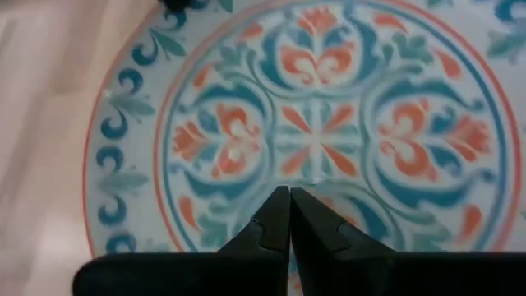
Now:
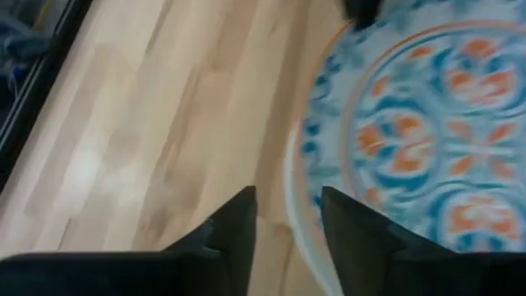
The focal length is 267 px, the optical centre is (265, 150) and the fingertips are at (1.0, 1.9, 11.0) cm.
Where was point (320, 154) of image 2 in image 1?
[123, 161]
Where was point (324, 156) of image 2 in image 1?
[127, 163]
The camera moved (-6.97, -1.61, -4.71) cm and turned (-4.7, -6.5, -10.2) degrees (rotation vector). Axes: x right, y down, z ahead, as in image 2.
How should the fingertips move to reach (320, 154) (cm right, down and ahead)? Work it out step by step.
Same point in image 1: (123, 161)
Lens distortion: small
Without the rotation = (123, 161) rotated by (4.7, 6.5, 10.2) degrees = (161, 118)
Shift in x = 161 - 320 = -159 px
Pixels from centre = 161 - 265 = -104 px
Depth = (focal length · move right - pixels from centre · move ahead) / shift = (267 · (-6.97) - (-104) · (-4.71)) / (-159) = (-1860.99 - 489.84) / (-159) = -2350.83 / (-159) = 14.8 cm
Right of the camera = (x - centre x) · depth / focal length = (320 - 265) · 14.8 / 267 = 3.0 cm
Down from the camera = (y - centre y) · depth / focal length = (154 - 150) · 14.8 / 267 = 0.2 cm
Offset = (right, down, depth) - fingertips = (3.0, 0.2, 14.8) - (1.0, 1.9, 11.0) = (2.0, -1.7, 3.8) cm
Between the fingers? no
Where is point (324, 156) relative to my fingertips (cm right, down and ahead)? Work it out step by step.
Same point in image 1: (127, 163)
Lens distortion: small
Without the rotation = (127, 163) rotated by (4.7, 6.5, 10.2) degrees = (165, 120)
Shift in x = 165 - 324 = -159 px
Pixels from centre = 165 - 265 = -100 px
Depth = (focal length · move right - pixels from centre · move ahead) / shift = (267 · (-6.97) - (-100) · (-4.71)) / (-159) = (-1860.99 - 471) / (-159) = -2331.99 / (-159) = 14.7 cm
Right of the camera = (x - centre x) · depth / focal length = (324 - 265) · 14.7 / 267 = 3.2 cm
Down from the camera = (y - centre y) · depth / focal length = (156 - 150) · 14.7 / 267 = 0.3 cm
Offset = (right, down, depth) - fingertips = (3.2, 0.3, 14.7) - (1.0, 1.9, 11.0) = (2.2, -1.6, 3.7) cm
Between the fingers? no
